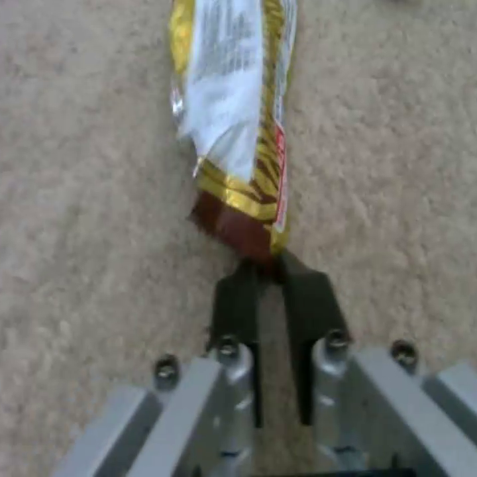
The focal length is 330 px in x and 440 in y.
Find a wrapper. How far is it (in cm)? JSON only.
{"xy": [232, 45], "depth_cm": 13.6}
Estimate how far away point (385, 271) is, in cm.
12.9
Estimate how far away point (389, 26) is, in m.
0.17
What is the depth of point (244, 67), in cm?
13.2
